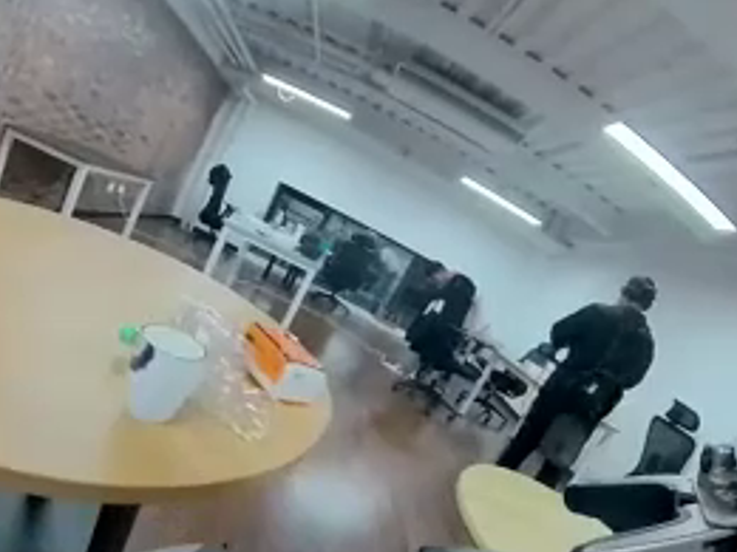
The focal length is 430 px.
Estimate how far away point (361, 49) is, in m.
4.096
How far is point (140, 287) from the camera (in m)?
0.874
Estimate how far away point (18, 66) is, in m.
2.338
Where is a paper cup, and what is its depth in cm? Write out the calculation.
Pixel: (168, 360)
Opposite edges: (132, 365), (196, 387)
Span in the image = sqrt((196 - 132)**2 + (387 - 365)**2) = 68 px
True span ~ 7.4 cm
Distance from the camera = focal length * true span / span in the image = 430 * 7.4 / 68 = 46.8 cm
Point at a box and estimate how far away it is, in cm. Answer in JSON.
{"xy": [282, 360], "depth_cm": 66.7}
